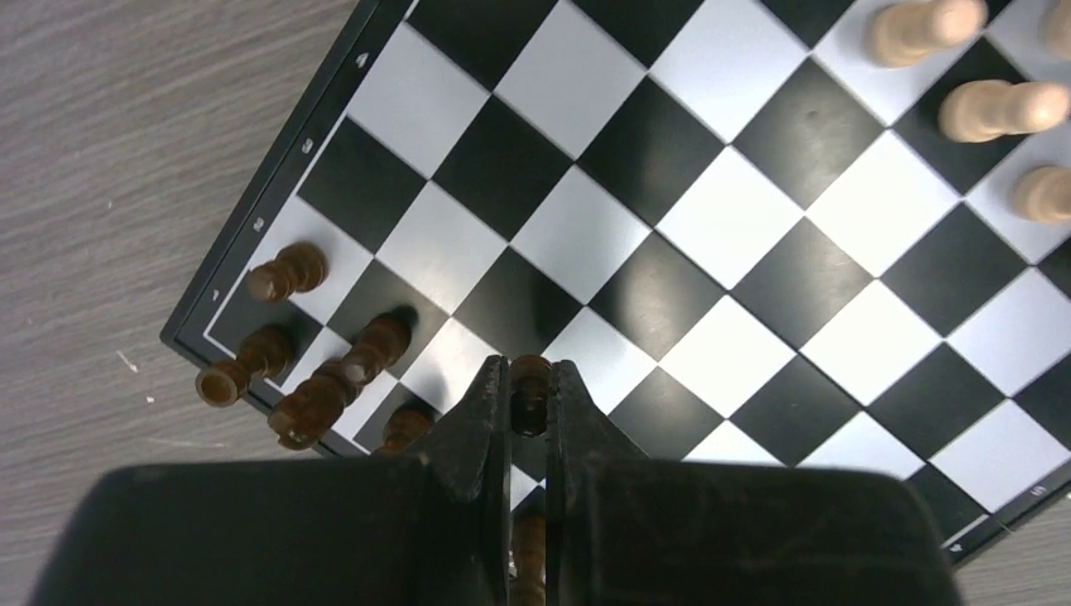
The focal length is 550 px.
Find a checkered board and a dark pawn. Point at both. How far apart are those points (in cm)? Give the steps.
Checkered board: pixel (652, 195), depth: about 16.5 cm
Dark pawn: pixel (292, 274), depth: about 16.3 cm
Gap in the image plane: about 11.1 cm
Depth gap = 16.5 - 16.3 = 0.2 cm
Total distance = sqrt(gap in the image plane^2 + depth gap^2) = sqrt(11.1^2 + 0.2^2) = 11.1 cm
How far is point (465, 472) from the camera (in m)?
0.074
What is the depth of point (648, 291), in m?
0.174
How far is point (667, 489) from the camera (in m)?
0.033
